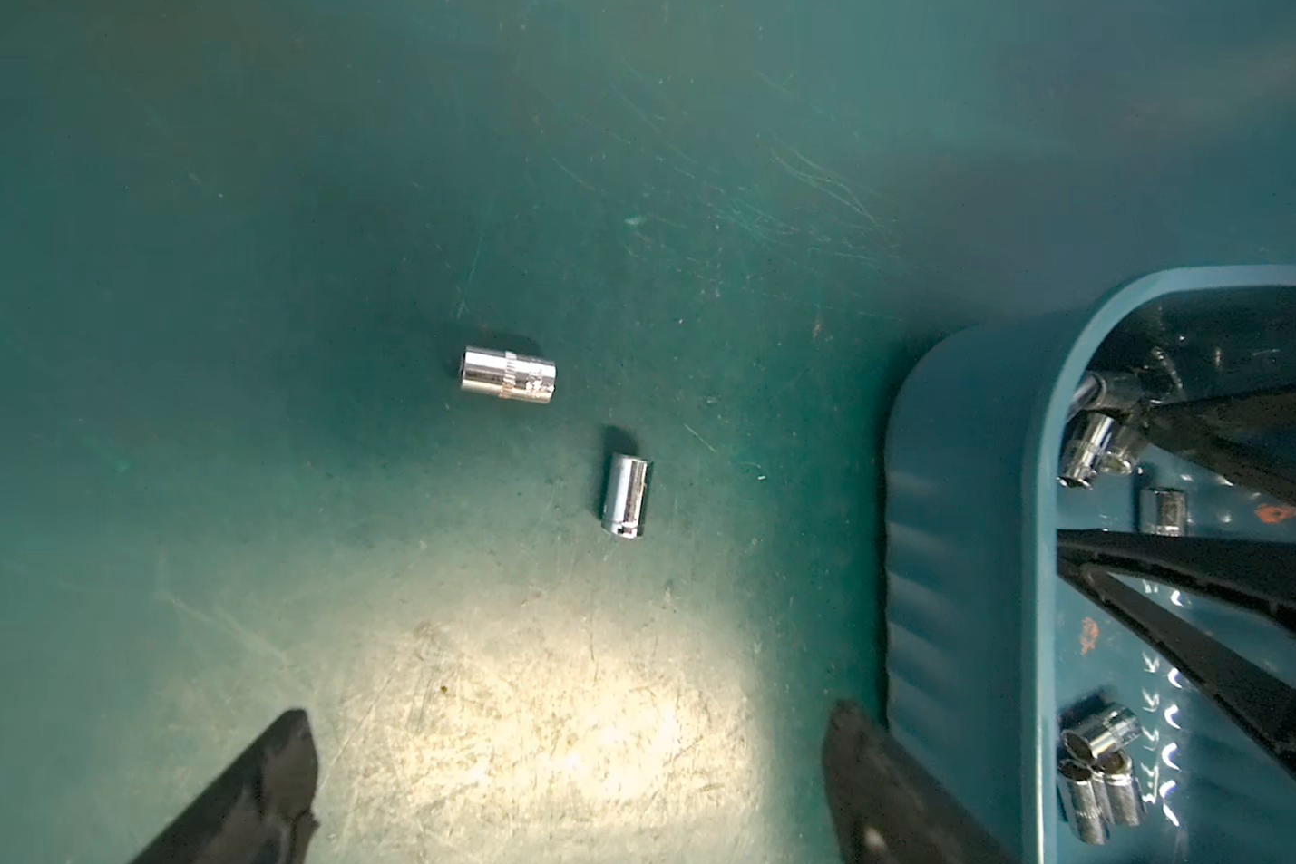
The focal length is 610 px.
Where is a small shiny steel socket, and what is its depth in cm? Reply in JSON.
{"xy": [503, 374], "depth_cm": 16.2}
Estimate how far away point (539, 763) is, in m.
0.173
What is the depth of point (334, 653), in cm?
15.8
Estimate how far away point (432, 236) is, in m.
0.163
